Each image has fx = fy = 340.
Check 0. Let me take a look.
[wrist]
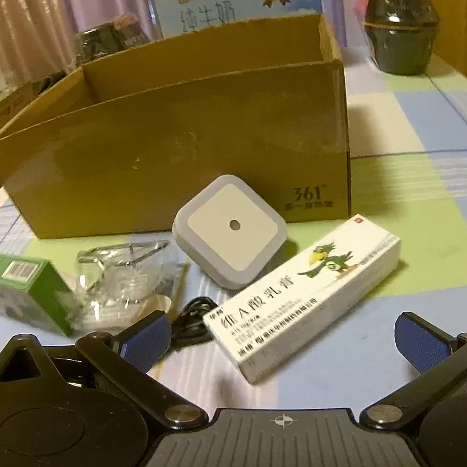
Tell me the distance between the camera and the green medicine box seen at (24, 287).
roughly 7.1in
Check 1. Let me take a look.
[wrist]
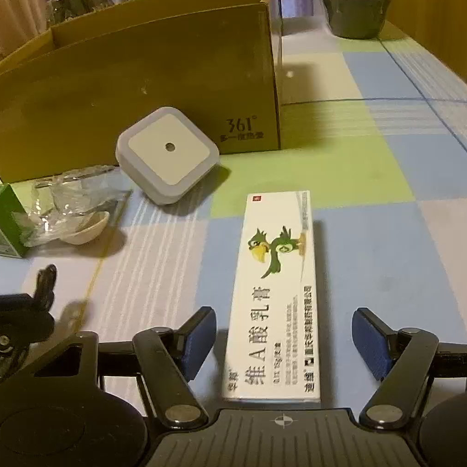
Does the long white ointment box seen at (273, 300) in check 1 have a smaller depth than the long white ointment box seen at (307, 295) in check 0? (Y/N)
Y
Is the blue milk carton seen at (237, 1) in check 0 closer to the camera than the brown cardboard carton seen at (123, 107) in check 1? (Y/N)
N
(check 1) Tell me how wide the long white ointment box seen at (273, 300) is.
roughly 1.4in
